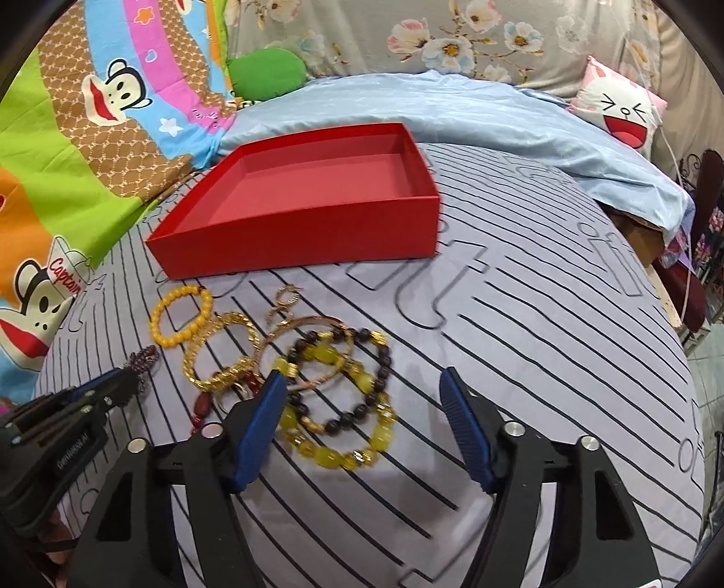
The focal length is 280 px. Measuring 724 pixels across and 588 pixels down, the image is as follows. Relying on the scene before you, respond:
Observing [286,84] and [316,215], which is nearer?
[316,215]

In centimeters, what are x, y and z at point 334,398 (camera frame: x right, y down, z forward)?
(-1.6, 5.1, 14.5)

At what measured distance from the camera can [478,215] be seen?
23.9 centimetres

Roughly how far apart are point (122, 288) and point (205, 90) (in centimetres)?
68.3

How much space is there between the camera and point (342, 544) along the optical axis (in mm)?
93

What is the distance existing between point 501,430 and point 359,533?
0.274ft

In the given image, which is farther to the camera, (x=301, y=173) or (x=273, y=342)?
(x=301, y=173)

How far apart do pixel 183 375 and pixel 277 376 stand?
0.11 m

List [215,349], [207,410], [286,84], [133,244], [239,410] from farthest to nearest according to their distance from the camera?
[286,84] → [133,244] → [215,349] → [207,410] → [239,410]

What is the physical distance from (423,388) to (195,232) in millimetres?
189

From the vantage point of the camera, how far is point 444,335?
0.531 feet

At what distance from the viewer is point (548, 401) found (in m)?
0.12

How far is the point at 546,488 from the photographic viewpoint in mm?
97

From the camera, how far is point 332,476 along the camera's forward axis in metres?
0.12

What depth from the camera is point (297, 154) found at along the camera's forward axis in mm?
353

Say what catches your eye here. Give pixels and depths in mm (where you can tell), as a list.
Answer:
- white face pillow (620, 109)
- blue sheet (453, 109): 456 mm
- yellow-and-dark bead string (344, 403)
- yellow bead bracelet (181, 315)
- empty red box (312, 244): 193 mm
- grey striped cushion (543, 362): 140 mm

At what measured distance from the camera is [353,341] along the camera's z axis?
0.536 ft

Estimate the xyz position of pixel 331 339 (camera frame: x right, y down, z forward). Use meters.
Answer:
(-0.019, 0.020, 0.163)
